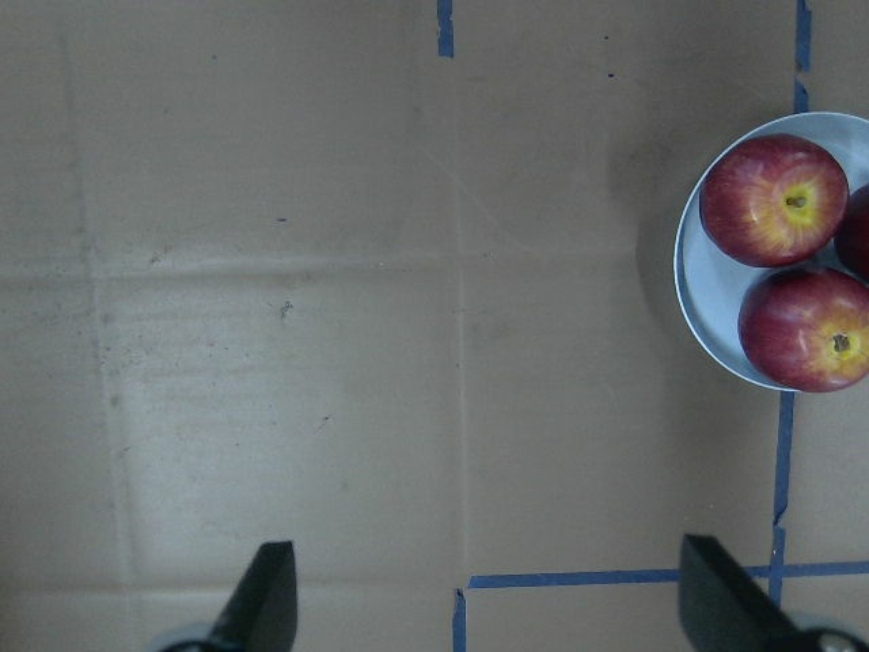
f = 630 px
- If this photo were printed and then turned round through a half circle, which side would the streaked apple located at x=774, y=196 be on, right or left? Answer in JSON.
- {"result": "left"}
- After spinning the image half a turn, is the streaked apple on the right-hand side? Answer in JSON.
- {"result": "no"}
